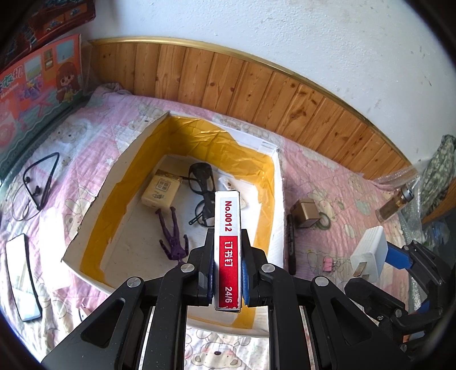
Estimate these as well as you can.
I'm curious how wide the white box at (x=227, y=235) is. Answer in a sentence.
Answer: I'd say 1.4 cm.
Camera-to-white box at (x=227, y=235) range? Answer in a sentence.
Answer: I'd estimate 9.3 cm.
